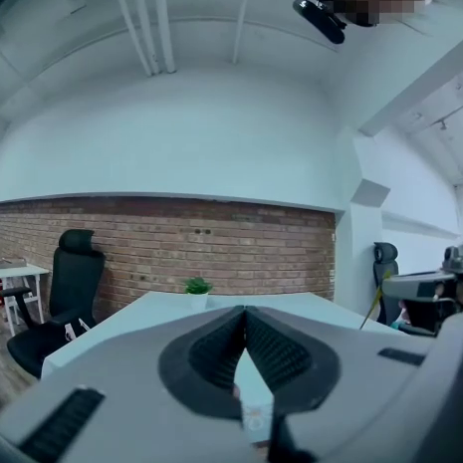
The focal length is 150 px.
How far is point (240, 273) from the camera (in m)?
1.032
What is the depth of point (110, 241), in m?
0.890
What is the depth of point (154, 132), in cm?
90.1
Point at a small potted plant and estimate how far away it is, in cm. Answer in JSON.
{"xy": [197, 287], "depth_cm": 71.4}
